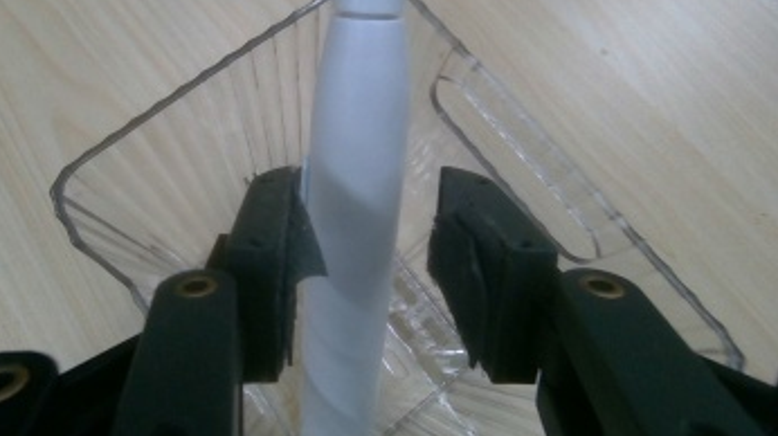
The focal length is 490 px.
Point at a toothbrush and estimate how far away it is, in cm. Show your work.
Location: (351, 189)
Endpoints: (306, 167), (400, 176)
Size in pixels = √((400 − 306)² + (176 − 167)²) = 94 px
True size ≈ 1.8 cm
Distance from the camera = focal length × true size ÷ size in pixels = 490 × 1.8 ÷ 94 = 9.4 cm
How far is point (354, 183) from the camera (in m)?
0.089
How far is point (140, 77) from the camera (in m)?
0.231
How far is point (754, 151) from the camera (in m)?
0.237
